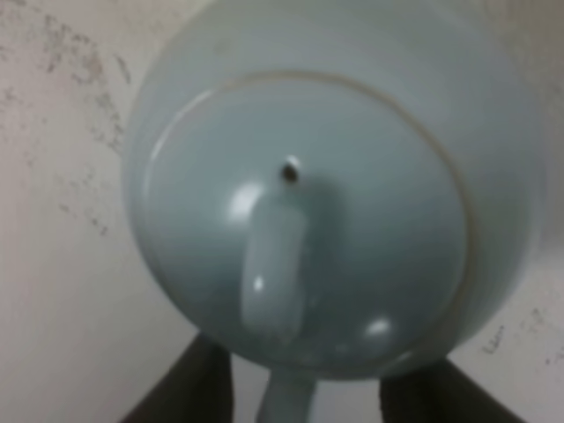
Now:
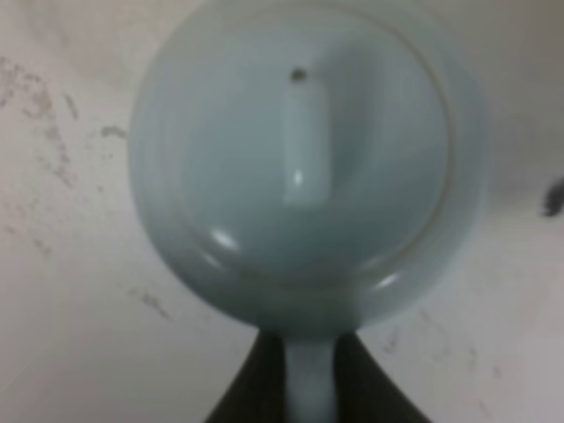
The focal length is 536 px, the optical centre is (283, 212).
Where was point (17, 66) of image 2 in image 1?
[64, 26]
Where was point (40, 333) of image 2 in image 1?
[99, 317]
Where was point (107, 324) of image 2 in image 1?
[168, 310]
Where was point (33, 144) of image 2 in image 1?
[85, 113]
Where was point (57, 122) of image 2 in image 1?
[109, 88]
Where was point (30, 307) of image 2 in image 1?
[89, 290]
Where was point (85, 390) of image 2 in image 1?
[148, 378]
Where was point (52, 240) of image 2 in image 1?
[108, 219]
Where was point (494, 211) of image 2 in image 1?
out of view
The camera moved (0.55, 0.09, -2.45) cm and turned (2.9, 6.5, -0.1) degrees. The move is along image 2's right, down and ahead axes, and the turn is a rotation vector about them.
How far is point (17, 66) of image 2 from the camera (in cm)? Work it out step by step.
Match in image 1: (64, 26)
Lens distortion: small
With the camera's turn undone = (64, 26) rotated by (-2.9, -6.5, 0.1) degrees = (-6, 46)
Shift in x = -6 - 17 = -23 px
Pixels from centre = -6 - 283 = -289 px
Depth = (focal length * move right - pixels from centre * move ahead) / shift = (536 * 0.55 - (-289) * (-2.45)) / (-23) = (294.8 - 708.05) / (-23) = -413.25 / (-23) = 18.0 cm
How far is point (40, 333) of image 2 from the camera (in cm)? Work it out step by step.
Match in image 1: (99, 317)
Lens distortion: small
With the camera's turn undone = (99, 317) rotated by (-2.9, -6.5, 0.1) degrees = (25, 351)
Shift in y = 351 - 333 = 18 px
Pixels from centre = 351 - 212 = 139 px
Depth = (focal length * move down - pixels from centre * move ahead) / shift = (536 * 0.09 - 139 * (-2.45)) / 18 = (48.24 - (-340.55)) / 18 = 388.79 / 18 = 21.6 cm
